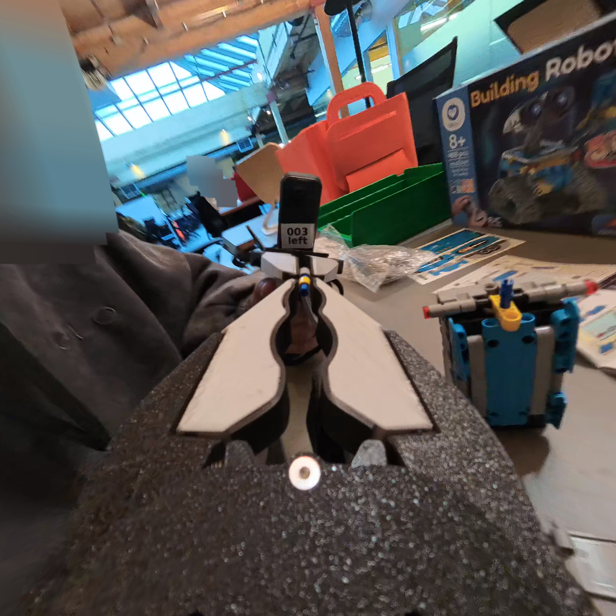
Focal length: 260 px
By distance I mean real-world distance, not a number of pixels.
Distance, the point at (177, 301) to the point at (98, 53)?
The distance is about 529.2 cm.
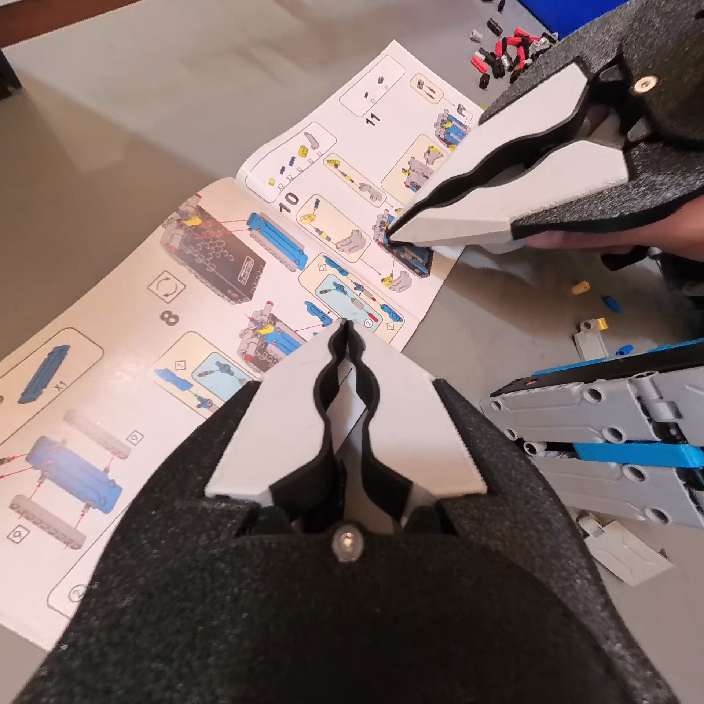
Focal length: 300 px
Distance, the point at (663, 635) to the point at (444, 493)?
The distance is about 22.9 cm.
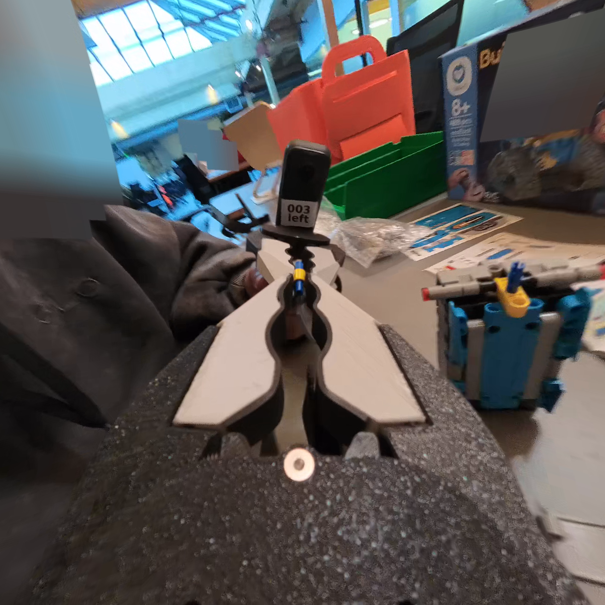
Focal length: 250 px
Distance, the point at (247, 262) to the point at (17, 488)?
The distance is about 27.9 cm.
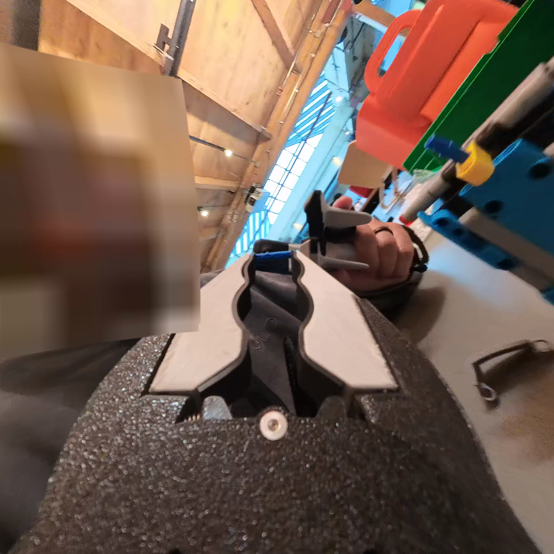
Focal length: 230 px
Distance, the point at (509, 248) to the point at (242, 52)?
The distance is about 465.4 cm.
